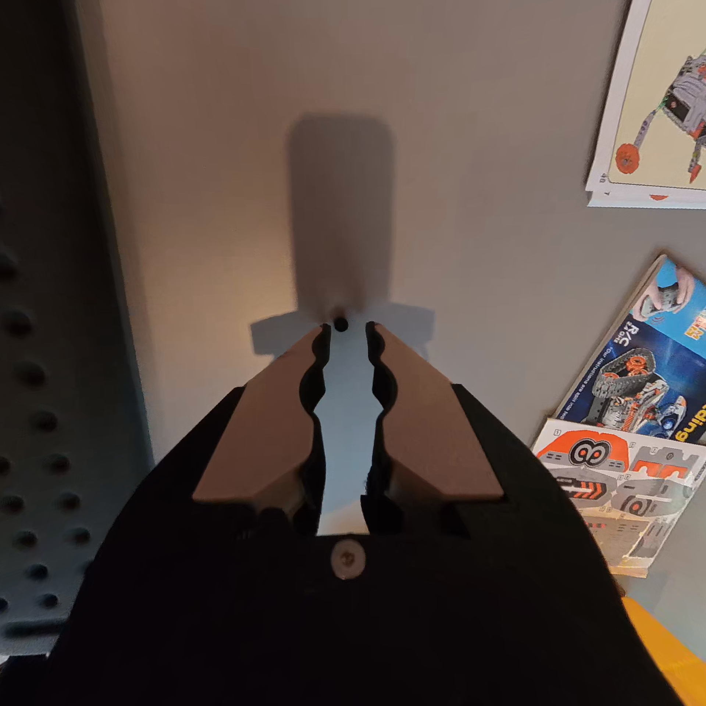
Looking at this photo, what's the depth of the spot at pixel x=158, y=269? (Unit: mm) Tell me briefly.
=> 138 mm, roughly.
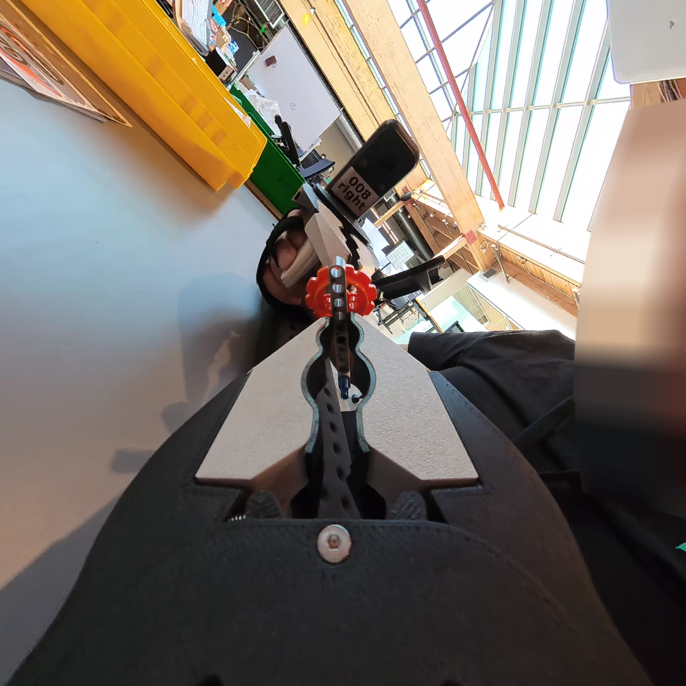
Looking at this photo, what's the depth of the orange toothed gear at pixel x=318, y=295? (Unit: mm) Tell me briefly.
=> 147 mm, roughly.
